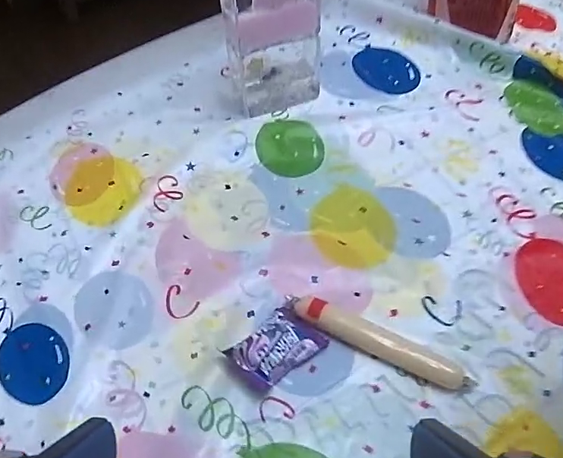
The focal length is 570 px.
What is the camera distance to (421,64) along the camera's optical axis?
367 mm

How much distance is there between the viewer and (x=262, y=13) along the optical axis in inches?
11.23

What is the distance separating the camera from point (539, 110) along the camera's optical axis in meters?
0.338

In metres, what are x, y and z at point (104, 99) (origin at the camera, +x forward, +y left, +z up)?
(0.362, 0.118, 0.089)

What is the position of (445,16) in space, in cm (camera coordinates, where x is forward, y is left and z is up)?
(37.5, -11.7, 15.5)

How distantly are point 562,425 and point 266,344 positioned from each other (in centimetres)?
13.8

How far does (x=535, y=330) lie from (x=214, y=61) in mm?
265

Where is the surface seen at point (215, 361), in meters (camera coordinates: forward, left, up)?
(0.244, 0.029, -0.058)

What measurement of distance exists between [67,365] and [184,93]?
0.191m

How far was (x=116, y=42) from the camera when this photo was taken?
162.1 cm

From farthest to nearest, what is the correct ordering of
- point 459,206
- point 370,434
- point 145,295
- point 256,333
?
point 459,206 > point 145,295 > point 256,333 > point 370,434

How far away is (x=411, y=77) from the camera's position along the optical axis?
1.174 feet

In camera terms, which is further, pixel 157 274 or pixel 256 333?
pixel 157 274

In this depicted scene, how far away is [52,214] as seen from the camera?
0.302 meters

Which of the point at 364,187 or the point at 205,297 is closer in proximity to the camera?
the point at 205,297

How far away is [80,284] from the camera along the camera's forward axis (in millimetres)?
272

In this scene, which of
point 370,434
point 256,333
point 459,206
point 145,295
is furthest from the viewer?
point 459,206

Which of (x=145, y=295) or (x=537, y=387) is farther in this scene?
(x=145, y=295)

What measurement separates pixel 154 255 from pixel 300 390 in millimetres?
102

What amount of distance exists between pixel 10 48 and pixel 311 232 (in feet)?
5.874

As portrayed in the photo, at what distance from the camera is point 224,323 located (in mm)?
256

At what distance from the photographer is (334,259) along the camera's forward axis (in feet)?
0.902

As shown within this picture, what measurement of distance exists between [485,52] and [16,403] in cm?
35.3
